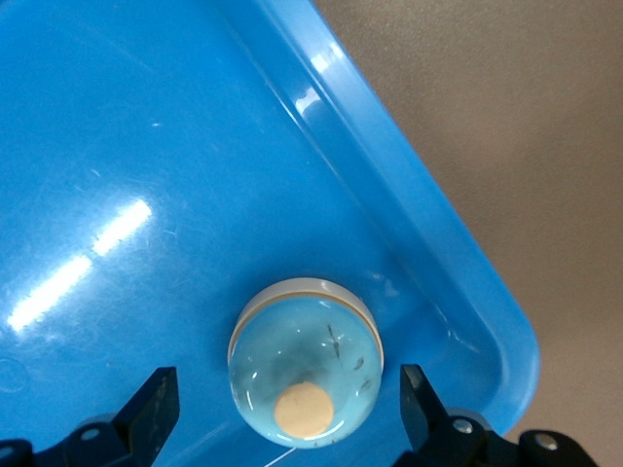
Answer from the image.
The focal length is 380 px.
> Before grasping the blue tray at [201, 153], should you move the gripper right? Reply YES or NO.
NO
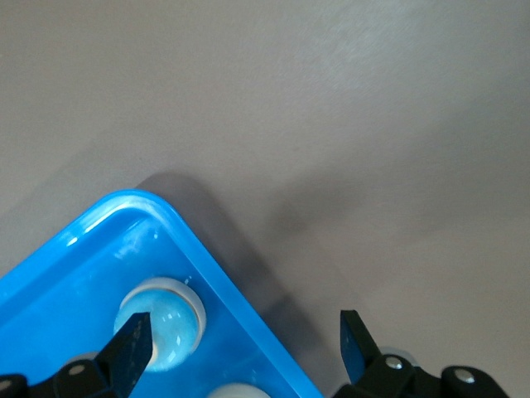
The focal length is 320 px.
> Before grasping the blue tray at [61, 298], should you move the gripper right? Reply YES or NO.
NO
